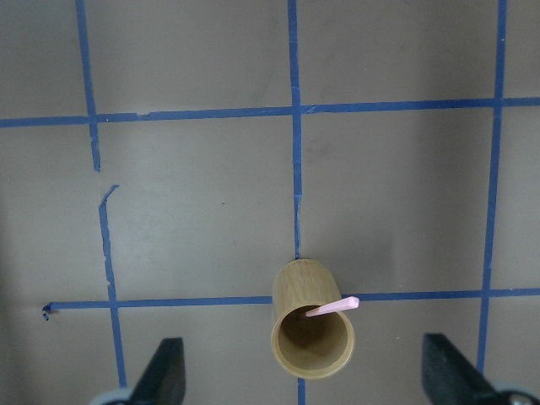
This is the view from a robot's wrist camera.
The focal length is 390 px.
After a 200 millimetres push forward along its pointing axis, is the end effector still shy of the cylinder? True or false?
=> true
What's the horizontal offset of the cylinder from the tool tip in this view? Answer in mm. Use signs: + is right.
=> +33
